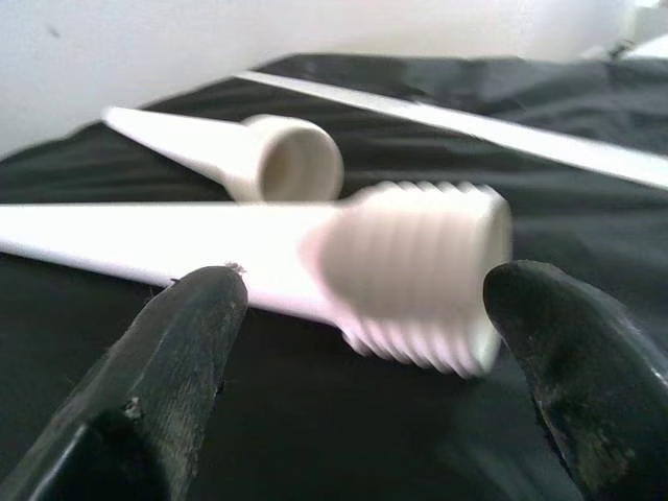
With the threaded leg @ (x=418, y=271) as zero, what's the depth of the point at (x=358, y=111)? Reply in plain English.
By about 26 cm.
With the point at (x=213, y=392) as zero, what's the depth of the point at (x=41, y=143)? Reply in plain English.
By about 42 cm.
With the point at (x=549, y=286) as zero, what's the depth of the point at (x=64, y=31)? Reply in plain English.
By about 40 cm.
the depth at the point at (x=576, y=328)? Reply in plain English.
I'd estimate 7 cm.
